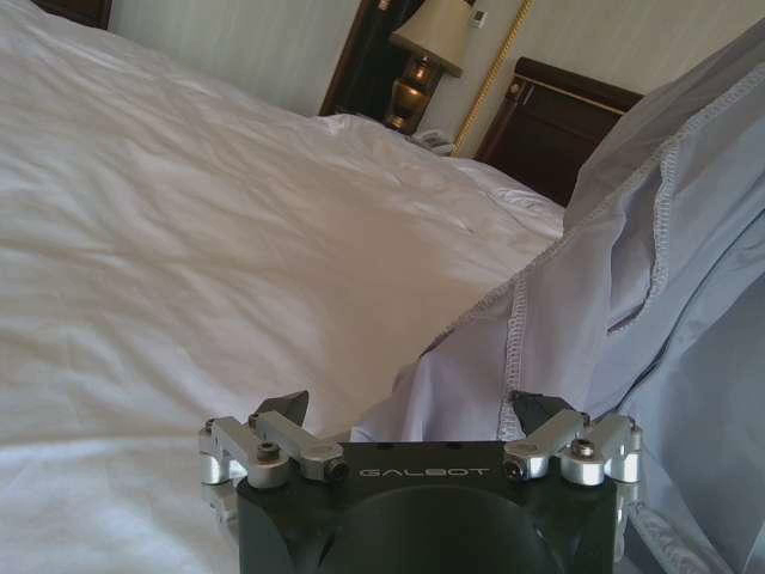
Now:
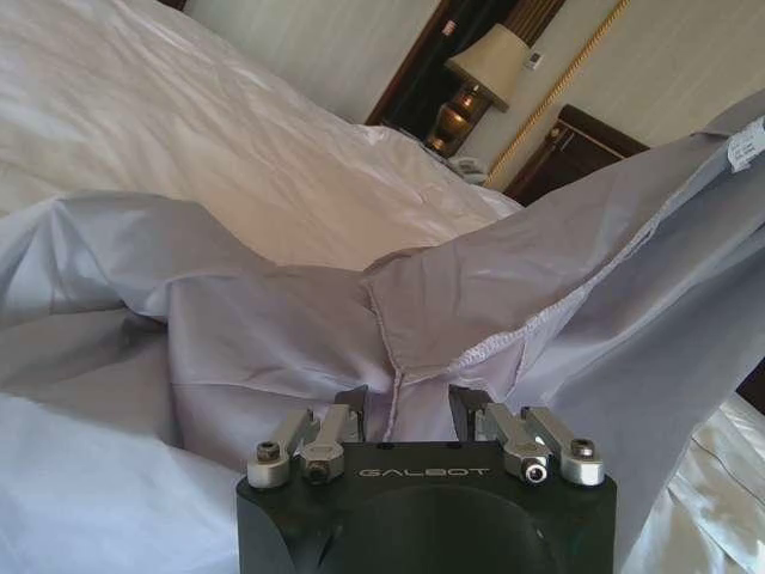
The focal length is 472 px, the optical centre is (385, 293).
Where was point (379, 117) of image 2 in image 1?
[332, 105]
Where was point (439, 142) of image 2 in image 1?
[398, 120]
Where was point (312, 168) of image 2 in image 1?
[284, 169]
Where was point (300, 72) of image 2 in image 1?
[243, 74]
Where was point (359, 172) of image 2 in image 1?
[330, 165]
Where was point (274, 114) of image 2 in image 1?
[230, 120]
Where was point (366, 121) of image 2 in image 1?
[320, 111]
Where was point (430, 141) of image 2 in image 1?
[390, 121]
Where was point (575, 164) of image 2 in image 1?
[540, 116]
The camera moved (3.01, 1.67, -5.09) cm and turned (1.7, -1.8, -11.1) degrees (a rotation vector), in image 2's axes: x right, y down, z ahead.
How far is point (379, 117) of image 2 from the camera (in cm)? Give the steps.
Same point in image 1: (332, 105)
Lens distortion: small
Without the rotation = (332, 105) rotated by (-1.7, 1.8, 11.1) degrees = (383, 116)
Shift in x = 383 - 379 = 4 px, too small to triangulate
Estimated depth ~ 375.3 cm
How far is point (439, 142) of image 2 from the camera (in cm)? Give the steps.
Same point in image 1: (398, 120)
Lens distortion: small
Without the rotation = (398, 120) rotated by (-1.7, 1.8, 11.1) degrees = (444, 142)
Shift in x = 444 - 439 = 5 px, too small to triangulate
Estimated depth ~ 274.7 cm
